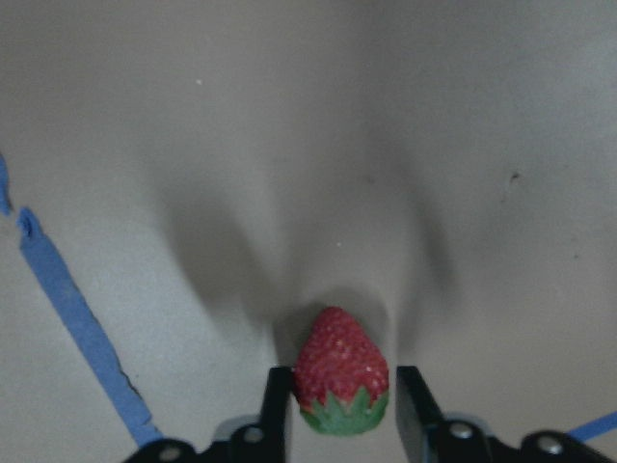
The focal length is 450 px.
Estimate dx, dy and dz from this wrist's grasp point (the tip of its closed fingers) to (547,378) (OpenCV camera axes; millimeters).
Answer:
(87, 3, 27)

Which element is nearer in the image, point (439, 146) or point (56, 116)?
point (56, 116)

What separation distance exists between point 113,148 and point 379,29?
0.08 meters

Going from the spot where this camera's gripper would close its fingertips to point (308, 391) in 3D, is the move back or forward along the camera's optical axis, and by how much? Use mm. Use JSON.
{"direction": "back", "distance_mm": 23}

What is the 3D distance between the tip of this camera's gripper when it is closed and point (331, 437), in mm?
29

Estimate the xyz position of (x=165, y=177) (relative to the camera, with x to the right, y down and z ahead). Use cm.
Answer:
(-4.3, -1.6, 13.3)

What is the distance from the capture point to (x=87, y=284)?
0.14 meters

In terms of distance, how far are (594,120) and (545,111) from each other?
0.02 metres

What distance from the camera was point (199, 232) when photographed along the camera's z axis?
5.53 inches

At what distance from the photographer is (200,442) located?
0.543ft

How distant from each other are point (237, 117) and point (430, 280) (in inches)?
3.45

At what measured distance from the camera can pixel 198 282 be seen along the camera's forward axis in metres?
0.15

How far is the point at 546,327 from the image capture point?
178 mm

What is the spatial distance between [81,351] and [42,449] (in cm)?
4.2

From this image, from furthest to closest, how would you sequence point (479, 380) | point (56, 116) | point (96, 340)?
1. point (479, 380)
2. point (96, 340)
3. point (56, 116)

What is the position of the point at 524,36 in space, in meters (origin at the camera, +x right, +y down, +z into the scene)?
(0.067, -0.061, 0.139)

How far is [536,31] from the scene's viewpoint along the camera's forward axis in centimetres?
13.9

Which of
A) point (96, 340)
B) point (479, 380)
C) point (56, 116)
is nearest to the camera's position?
point (56, 116)

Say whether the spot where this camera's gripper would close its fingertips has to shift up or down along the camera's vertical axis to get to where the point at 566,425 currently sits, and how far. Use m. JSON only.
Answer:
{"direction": "down", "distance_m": 0.028}

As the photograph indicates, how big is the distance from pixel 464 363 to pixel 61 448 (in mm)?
151

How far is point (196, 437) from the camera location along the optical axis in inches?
6.47

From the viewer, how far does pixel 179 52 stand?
0.405 ft

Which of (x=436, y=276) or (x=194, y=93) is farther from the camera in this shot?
(x=436, y=276)

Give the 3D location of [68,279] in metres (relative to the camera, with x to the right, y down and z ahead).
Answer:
(-0.074, 0.014, 0.137)

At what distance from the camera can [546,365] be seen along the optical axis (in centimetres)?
18.5
